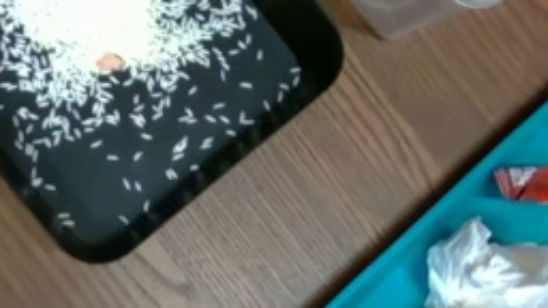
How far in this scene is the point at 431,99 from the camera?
1.470ft

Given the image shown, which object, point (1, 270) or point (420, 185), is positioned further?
point (420, 185)

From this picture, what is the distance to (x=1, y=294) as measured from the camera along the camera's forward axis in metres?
0.361

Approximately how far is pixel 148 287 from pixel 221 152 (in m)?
0.088

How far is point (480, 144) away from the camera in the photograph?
17.86 inches

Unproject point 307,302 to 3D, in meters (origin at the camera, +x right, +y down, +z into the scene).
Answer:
(0.018, 0.087, 0.411)

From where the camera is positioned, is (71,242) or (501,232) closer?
(71,242)

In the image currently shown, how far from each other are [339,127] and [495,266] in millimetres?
115

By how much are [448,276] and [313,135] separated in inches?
4.29

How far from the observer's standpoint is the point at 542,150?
457mm

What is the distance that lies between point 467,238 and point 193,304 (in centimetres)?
15.4

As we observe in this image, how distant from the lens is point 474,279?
397mm

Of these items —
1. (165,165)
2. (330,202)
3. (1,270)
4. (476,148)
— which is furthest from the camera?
(476,148)

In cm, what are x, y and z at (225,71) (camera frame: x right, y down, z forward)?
(-2.9, -4.7, 41.1)

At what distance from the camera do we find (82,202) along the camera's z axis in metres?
0.378

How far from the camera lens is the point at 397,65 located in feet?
1.458

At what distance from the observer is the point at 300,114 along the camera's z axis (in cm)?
42.3

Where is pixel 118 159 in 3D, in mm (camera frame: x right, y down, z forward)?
(-87, 3, 387)

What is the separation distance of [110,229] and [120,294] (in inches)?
1.45

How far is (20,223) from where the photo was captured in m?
0.369

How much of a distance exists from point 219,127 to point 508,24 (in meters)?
0.190

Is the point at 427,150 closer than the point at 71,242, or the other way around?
the point at 71,242

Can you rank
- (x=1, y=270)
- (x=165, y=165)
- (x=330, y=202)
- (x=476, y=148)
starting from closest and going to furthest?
(x=1, y=270)
(x=165, y=165)
(x=330, y=202)
(x=476, y=148)
